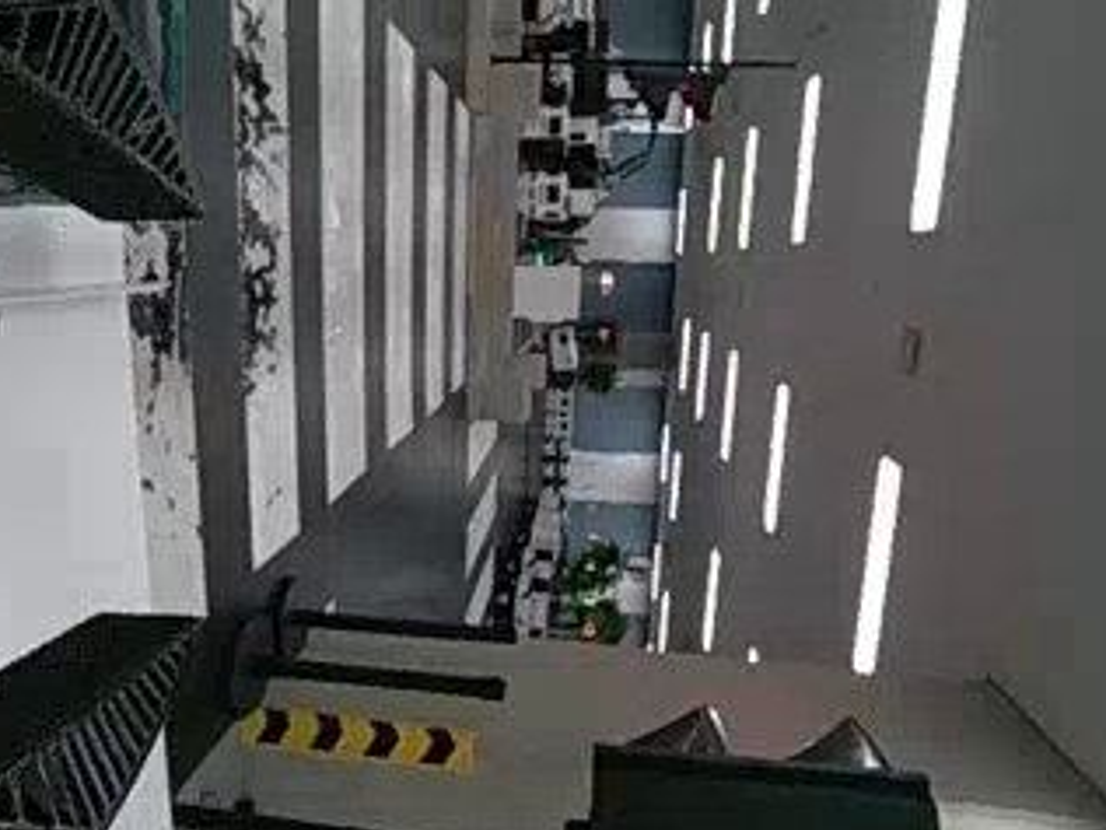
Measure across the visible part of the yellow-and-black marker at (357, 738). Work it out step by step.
Real size ≈ 79.7 cm
Edges: (242, 726), (475, 752)
Size in the image = √((475 − 242)² + (752 − 726)²) = 234 px
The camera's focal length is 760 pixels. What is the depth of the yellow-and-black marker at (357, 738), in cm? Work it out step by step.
Distance from the camera = focal length × real size ÷ size in the image = 760 × 79.7 ÷ 234 = 258.9 cm
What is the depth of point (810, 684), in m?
2.866
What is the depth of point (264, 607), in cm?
272.8
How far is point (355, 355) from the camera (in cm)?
357.5
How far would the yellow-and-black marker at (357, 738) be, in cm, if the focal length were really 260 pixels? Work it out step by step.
Distance from the camera = focal length × real size ÷ size in the image = 260 × 79.7 ÷ 234 = 88.6 cm
